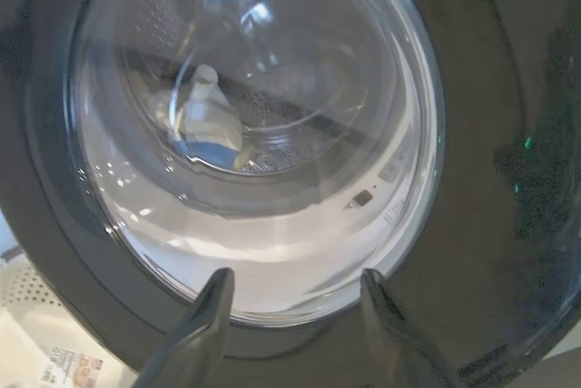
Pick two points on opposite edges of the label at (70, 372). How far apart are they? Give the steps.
True size ≈ 5.0 cm
Edge pixels: (67, 385), (76, 352)
Size in pixels = √((76 − 67)² + (385 − 352)²) = 34 px
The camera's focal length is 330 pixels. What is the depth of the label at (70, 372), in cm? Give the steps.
Distance from the camera = focal length × true size / size in pixels = 330 × 5.0 / 34 = 48.5 cm
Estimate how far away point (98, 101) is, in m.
0.311
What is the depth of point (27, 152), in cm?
28.9
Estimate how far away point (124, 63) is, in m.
0.300
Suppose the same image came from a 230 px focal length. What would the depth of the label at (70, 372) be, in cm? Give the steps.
Distance from the camera = focal length × true size / size in pixels = 230 × 5.0 / 34 = 33.8 cm
